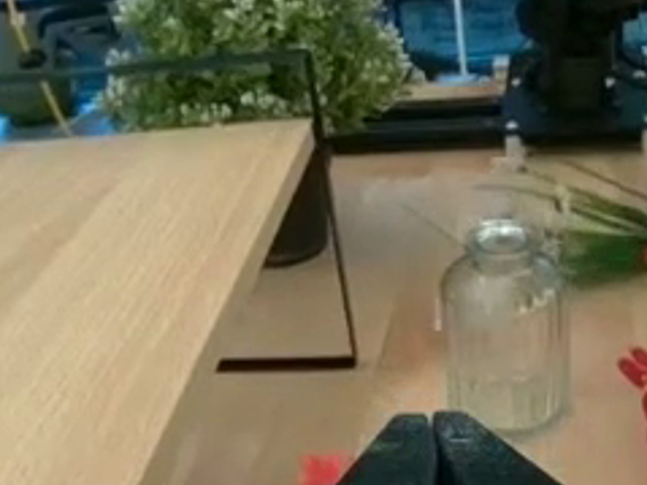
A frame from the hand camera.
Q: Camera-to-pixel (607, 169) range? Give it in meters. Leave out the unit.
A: 0.69
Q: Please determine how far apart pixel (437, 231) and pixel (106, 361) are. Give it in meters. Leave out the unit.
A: 0.40
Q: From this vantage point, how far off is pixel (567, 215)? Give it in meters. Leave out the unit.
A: 0.63
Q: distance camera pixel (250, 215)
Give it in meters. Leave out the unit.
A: 0.35
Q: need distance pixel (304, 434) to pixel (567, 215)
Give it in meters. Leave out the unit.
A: 0.28
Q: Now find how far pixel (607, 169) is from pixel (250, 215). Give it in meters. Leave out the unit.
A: 0.43
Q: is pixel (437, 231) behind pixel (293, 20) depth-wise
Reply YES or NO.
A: YES.
